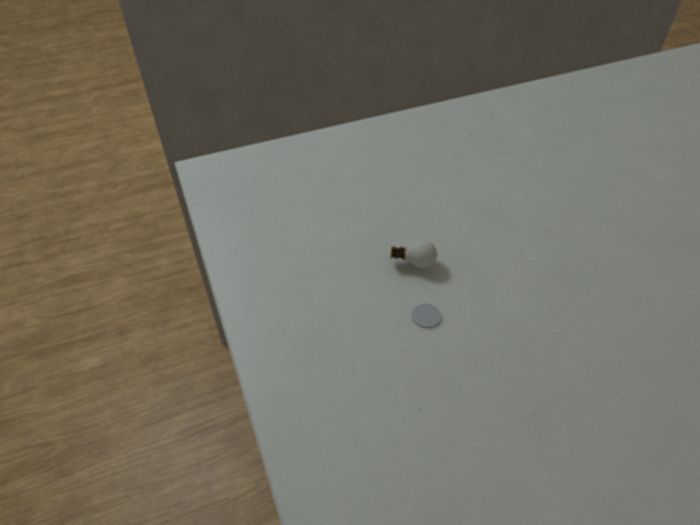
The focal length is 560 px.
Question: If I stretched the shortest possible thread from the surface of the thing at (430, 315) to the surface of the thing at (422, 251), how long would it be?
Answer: 3.7cm

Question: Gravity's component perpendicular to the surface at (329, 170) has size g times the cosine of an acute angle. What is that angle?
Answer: 0 degrees

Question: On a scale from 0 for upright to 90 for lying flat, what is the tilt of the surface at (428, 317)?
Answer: 90 degrees

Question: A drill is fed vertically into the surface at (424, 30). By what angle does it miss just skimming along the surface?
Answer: 0 degrees

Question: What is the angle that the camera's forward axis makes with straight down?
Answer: 43 degrees

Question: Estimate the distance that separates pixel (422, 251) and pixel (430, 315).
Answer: 6.0cm

